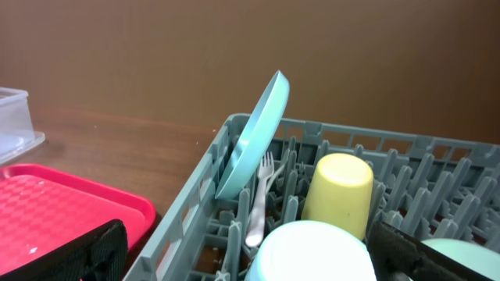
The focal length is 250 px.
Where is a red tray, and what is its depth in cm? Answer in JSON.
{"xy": [56, 205], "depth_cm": 35.5}
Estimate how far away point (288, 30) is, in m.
0.522
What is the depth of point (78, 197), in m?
0.375
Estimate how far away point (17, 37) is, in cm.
63.2
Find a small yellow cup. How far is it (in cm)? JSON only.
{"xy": [339, 194], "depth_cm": 24.8}
